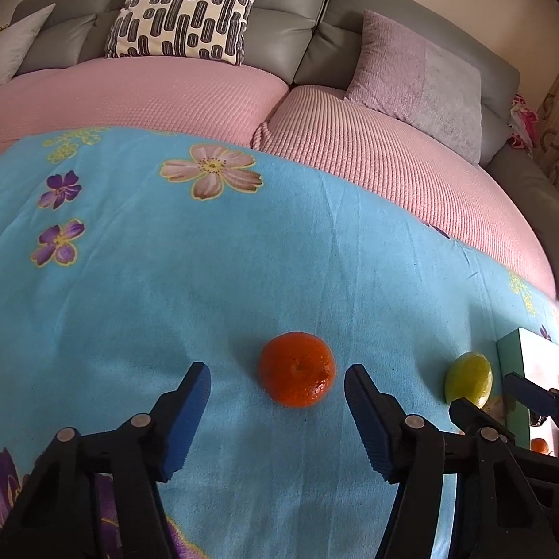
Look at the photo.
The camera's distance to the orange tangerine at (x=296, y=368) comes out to 4.9 inches.
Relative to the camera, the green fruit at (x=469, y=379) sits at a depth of 5.8 inches.
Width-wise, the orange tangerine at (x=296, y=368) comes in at 1.5 inches.
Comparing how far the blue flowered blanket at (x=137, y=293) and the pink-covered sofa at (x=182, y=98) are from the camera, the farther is the pink-covered sofa.
